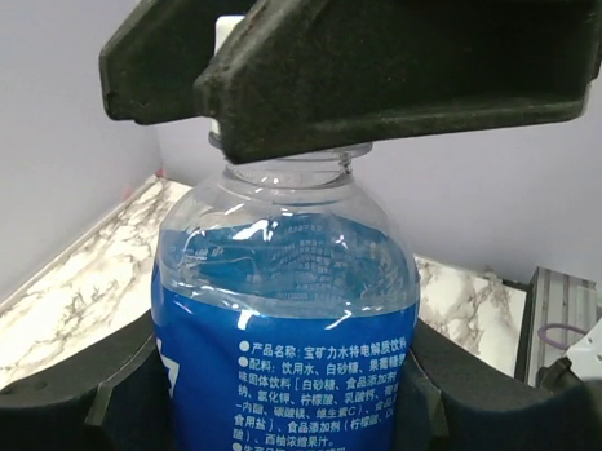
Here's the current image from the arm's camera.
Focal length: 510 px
Question: Is point (504, 9) out past 22 cm from the camera?
Answer: no

Question: distance from camera to point (457, 217)? [cm] Digits only.
Answer: 84.7

Question: How far does the camera sit from point (155, 341)? [cm] Digits only.
Answer: 9.7

Question: From the camera, how far is point (501, 62)? [cm] Digits only.
Answer: 10.3

Question: From this vantage point, how far off is point (290, 352)? [cm] Digits only.
Answer: 8.5

Question: Determine whether point (5, 89) is positioned farther from the camera than point (160, 45).
Answer: yes

